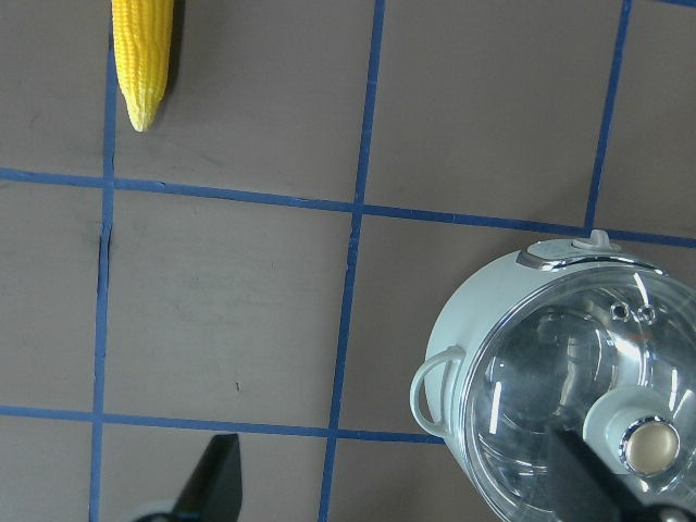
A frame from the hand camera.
[request] Which direction, left or right, aligns the end effector with the corn near x=141, y=21?
[reply] Left.
[request] For the corn near x=141, y=21, give the up-or-down offset from the gripper's boresight in the wrist image.
[reply] 23.2cm up.
[request] distance from camera to the corn near x=141, y=21?
[reply] 42.2cm.
